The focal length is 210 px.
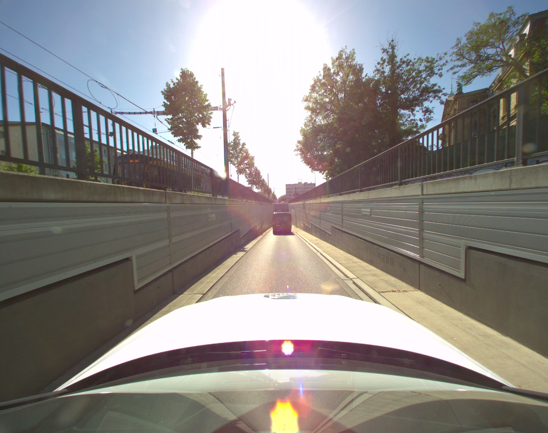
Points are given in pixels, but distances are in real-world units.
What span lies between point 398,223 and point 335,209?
5404mm

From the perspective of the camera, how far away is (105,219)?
8.37ft

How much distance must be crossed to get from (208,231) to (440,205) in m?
5.60

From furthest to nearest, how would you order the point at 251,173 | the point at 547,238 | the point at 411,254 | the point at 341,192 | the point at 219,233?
the point at 251,173
the point at 341,192
the point at 219,233
the point at 411,254
the point at 547,238

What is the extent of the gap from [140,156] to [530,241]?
5.38 meters

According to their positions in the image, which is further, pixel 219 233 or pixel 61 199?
pixel 219 233

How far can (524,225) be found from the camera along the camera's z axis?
7.40ft

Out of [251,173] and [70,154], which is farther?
[251,173]

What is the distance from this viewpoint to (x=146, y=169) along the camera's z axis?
3.71m

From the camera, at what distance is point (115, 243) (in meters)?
2.69

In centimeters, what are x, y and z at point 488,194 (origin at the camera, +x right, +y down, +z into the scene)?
(271, -26, 264)

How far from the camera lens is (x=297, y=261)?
7.29 meters

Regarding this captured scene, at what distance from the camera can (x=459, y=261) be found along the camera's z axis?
3105 mm

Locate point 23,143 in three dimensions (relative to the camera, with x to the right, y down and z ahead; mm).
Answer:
(-2365, -658, 1908)

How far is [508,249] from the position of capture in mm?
2430

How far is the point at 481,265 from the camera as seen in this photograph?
2.76 meters

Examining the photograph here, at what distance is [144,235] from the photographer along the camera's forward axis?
3.27 meters

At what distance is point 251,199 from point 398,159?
13123 mm

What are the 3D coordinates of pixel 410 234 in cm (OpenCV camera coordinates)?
(275, 40, 424)

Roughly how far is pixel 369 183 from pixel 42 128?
7091 millimetres

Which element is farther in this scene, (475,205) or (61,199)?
(475,205)

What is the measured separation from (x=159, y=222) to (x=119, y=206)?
0.97 metres

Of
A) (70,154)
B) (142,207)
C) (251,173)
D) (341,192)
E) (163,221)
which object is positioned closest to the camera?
(70,154)
